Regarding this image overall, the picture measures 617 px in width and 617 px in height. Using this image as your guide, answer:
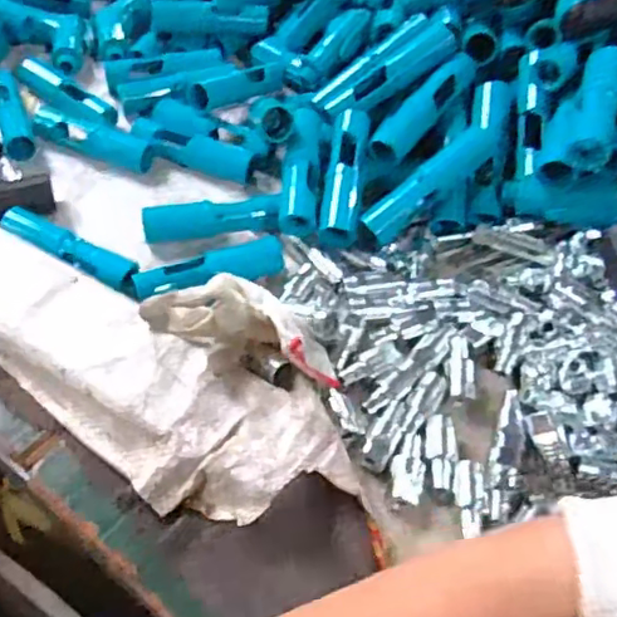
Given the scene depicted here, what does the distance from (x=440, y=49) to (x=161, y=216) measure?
0.940 ft

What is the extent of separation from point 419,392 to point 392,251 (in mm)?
137

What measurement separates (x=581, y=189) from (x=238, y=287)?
284 millimetres

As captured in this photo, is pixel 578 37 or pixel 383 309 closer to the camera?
pixel 383 309

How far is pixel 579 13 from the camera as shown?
615 millimetres

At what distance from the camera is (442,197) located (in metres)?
0.605

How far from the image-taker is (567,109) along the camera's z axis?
0.603m

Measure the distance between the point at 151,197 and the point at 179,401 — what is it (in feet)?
0.814

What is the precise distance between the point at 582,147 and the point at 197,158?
0.312 m

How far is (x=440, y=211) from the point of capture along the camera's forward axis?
1.997ft

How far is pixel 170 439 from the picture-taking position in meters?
0.436

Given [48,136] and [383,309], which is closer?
[383,309]

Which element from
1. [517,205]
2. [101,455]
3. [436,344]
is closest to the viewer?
[101,455]

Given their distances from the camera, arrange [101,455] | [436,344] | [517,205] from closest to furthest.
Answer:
[101,455], [436,344], [517,205]

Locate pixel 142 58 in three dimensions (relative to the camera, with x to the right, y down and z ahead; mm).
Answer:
(-174, -258, 716)

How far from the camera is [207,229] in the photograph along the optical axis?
57.4 cm

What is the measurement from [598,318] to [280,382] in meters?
0.232

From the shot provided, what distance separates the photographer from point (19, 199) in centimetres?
57.5

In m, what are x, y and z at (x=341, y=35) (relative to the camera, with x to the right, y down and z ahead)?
(0.027, -0.262, 0.698)

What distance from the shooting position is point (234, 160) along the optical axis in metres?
0.640

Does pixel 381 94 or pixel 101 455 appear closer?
pixel 101 455

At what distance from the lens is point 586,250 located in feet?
1.896

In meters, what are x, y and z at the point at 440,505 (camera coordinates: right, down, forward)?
(0.082, 0.128, 0.470)
